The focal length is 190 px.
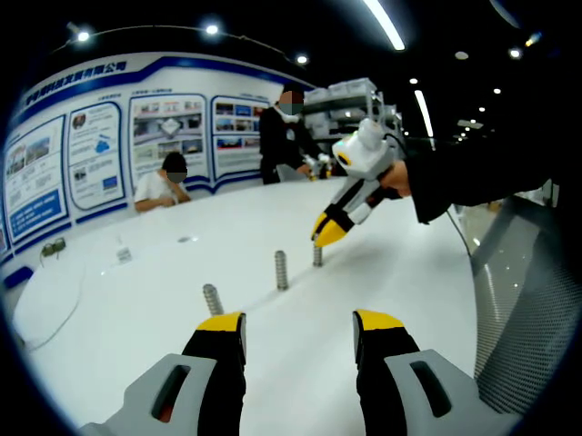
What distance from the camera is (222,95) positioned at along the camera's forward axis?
1.93 meters

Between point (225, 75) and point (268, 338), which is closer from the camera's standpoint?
point (268, 338)

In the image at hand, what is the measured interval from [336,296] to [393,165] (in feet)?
0.68

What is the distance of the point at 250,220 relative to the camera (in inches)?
22.63

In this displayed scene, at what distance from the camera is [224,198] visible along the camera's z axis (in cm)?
95.9

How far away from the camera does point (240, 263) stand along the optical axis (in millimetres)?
331

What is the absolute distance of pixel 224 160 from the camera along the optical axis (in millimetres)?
2207

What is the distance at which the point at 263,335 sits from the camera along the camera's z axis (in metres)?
0.18

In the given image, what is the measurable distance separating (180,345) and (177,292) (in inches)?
4.32

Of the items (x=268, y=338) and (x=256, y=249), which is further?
(x=256, y=249)

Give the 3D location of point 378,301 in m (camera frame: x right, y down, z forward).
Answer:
(0.108, 0.101, 0.219)

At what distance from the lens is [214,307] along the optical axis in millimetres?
178

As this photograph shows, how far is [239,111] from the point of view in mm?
2178

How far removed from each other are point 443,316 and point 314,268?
0.21 metres

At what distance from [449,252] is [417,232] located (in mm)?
118

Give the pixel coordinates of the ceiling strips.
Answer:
(386, 24)

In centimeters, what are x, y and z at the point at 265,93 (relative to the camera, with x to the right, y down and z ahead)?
(-43.9, -194.4, 239.6)

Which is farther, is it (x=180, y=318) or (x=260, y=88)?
(x=260, y=88)
